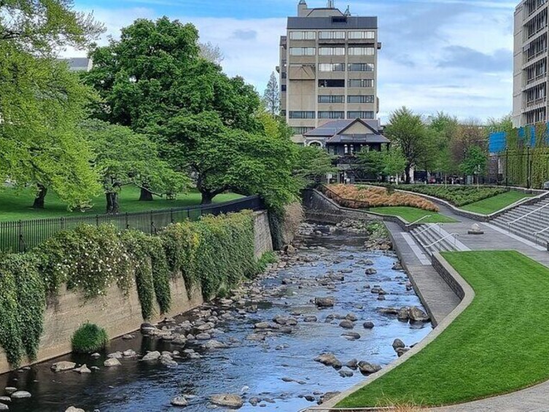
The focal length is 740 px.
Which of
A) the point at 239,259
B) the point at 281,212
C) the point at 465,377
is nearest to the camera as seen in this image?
the point at 465,377

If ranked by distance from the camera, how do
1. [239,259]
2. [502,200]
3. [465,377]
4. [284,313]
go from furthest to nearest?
[502,200]
[239,259]
[284,313]
[465,377]

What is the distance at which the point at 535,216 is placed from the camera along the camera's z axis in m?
46.6

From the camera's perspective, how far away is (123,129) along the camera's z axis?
40.4m

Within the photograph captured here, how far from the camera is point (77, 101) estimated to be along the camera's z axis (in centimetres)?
2443

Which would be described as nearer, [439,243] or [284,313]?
[284,313]

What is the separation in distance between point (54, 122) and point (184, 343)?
323 inches

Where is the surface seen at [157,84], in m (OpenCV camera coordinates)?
(-7.51, -7.75, 47.70)

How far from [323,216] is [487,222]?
28124 mm

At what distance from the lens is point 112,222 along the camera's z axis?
26060 mm

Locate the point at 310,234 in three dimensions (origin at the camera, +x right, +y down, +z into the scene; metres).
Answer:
(3.01, 2.39, 62.60)

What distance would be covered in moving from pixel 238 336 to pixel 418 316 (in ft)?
21.3

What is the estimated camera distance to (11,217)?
33.7 metres

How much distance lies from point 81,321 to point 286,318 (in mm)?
7370

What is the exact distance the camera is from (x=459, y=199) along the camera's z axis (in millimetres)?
69450

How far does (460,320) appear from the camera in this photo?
67.1 feet

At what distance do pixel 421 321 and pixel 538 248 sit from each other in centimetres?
1331

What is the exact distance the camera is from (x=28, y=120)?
22.0m

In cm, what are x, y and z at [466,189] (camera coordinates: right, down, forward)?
(1983, -166, 7674)

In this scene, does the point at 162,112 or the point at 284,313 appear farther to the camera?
the point at 162,112

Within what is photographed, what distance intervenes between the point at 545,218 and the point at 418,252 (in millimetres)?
8850

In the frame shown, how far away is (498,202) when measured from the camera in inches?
2451

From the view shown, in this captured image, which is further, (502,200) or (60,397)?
(502,200)
